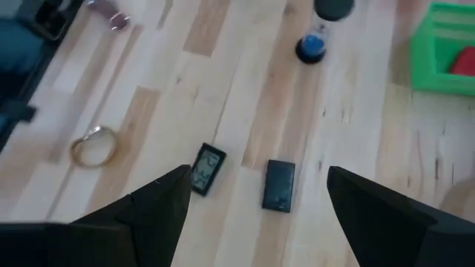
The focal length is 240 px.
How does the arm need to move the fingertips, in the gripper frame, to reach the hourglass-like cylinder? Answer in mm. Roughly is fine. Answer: right by 100 mm, up by 65 mm, forward by 277 mm
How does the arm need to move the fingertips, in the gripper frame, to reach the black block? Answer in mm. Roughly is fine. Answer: right by 42 mm, down by 112 mm, forward by 165 mm
